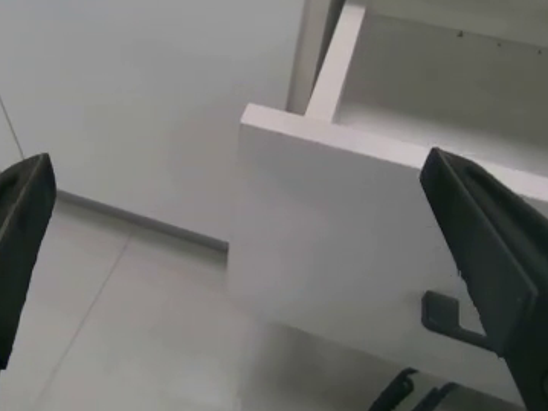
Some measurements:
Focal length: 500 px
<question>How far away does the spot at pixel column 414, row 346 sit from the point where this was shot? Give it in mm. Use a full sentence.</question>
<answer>The camera sees the spot at pixel column 414, row 346 at a depth of 372 mm.</answer>
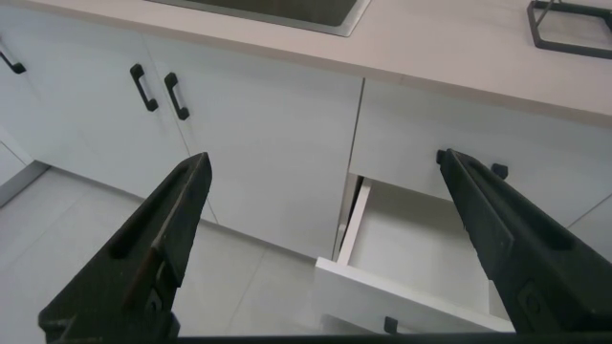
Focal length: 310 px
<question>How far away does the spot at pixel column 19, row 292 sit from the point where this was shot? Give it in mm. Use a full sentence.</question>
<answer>The camera sees the spot at pixel column 19, row 292 at a depth of 916 mm.</answer>
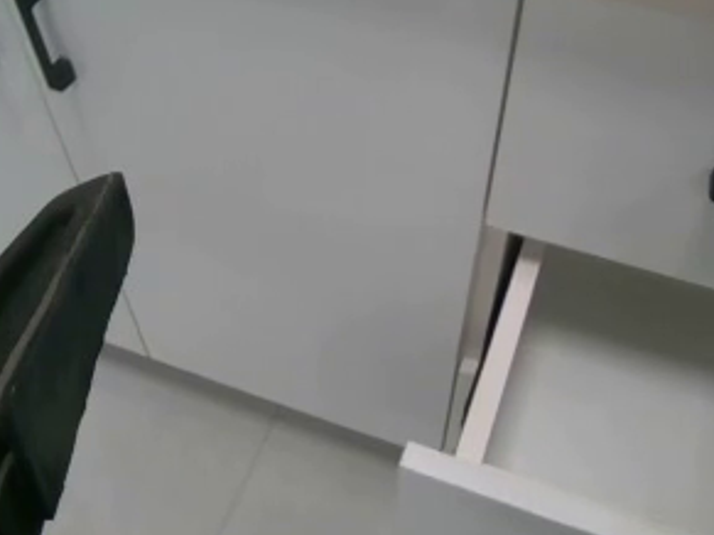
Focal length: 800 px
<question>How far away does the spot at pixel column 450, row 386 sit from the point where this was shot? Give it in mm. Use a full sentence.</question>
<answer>The camera sees the spot at pixel column 450, row 386 at a depth of 765 mm.</answer>
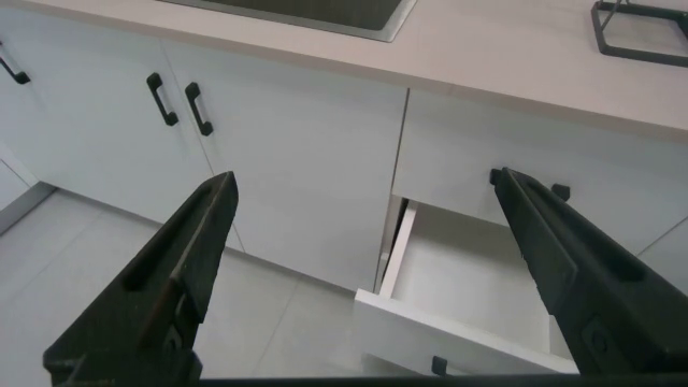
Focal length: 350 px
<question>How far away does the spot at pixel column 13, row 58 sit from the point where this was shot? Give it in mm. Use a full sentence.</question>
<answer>The camera sees the spot at pixel column 13, row 58 at a depth of 658 mm.</answer>
